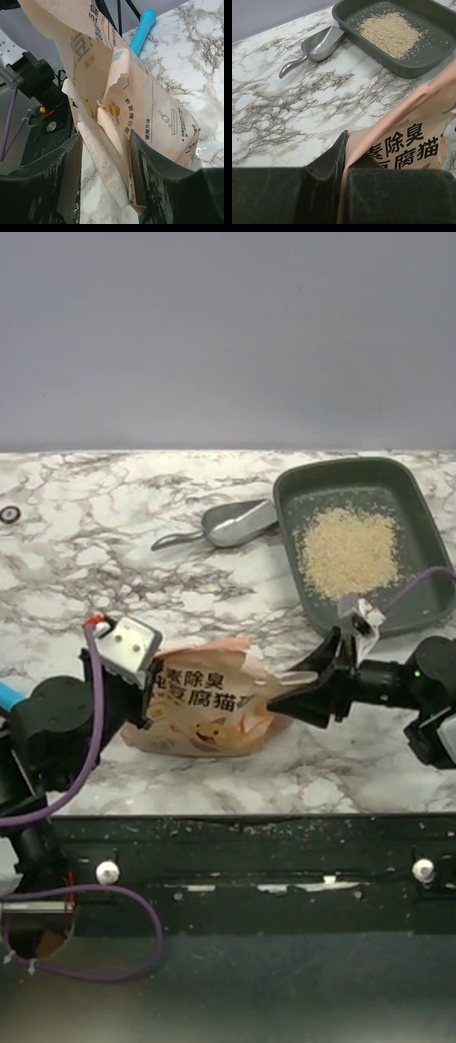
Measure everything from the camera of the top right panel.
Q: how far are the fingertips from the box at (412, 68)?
31.8 centimetres.
